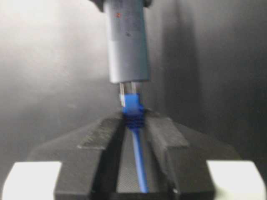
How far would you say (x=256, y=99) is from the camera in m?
0.216

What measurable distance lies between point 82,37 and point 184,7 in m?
0.095

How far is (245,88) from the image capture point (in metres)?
0.219

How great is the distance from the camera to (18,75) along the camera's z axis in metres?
0.250

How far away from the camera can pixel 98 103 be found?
0.770 ft

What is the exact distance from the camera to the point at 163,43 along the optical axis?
0.234m

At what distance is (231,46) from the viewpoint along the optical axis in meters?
0.225

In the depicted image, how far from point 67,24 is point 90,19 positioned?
0.021m

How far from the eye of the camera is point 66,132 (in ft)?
0.768

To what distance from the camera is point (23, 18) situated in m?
0.258

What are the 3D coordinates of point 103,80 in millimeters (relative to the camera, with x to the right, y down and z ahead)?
(-25, -20, 237)

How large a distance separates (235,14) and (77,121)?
16.3 cm

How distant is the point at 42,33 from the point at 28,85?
5.1 cm

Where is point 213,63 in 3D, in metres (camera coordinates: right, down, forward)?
(0.067, -0.034, 0.225)

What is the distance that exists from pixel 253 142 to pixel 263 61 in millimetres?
66

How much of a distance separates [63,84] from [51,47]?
1.49 inches

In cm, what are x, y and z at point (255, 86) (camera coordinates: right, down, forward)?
(9.9, -1.4, 21.8)

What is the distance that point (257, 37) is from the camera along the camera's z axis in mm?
224
